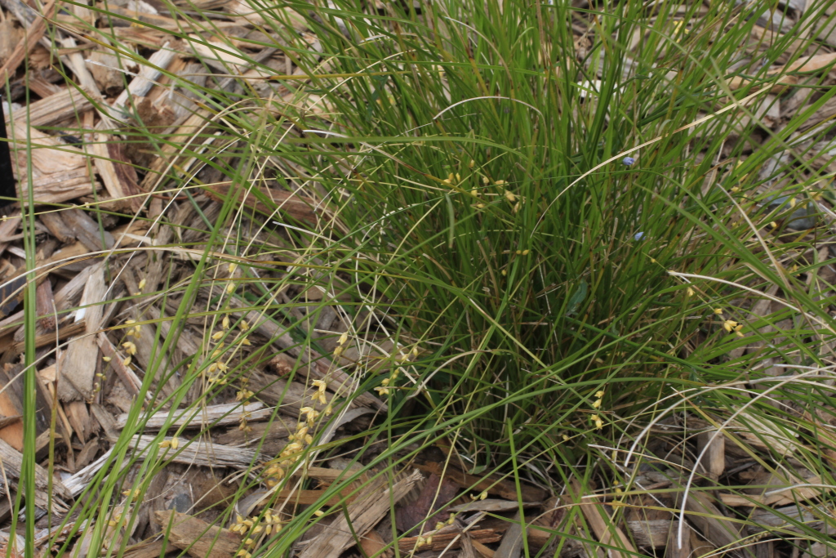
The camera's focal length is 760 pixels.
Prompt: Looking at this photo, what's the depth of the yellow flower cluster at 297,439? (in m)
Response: 0.344 meters

